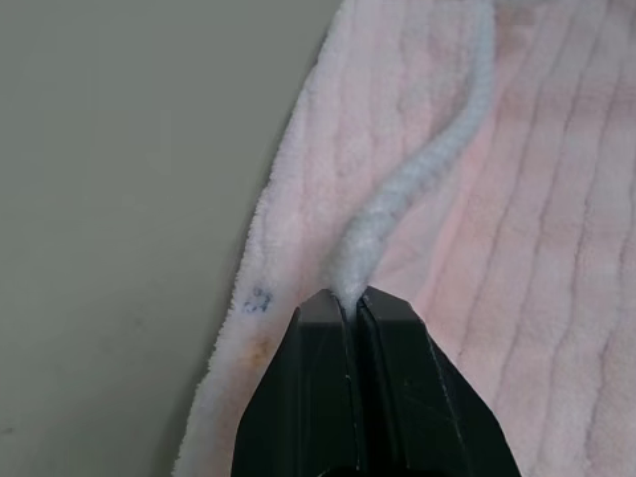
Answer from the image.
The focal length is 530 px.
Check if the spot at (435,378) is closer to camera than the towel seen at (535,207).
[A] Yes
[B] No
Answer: [A]
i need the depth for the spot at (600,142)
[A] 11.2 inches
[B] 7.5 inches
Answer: [B]
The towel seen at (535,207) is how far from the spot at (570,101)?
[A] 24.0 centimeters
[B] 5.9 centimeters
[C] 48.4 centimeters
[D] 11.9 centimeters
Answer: [B]
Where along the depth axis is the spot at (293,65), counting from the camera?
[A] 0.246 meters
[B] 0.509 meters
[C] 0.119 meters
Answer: [A]
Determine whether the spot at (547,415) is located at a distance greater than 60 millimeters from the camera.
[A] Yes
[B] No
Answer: [A]
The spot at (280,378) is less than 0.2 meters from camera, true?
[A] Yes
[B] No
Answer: [A]
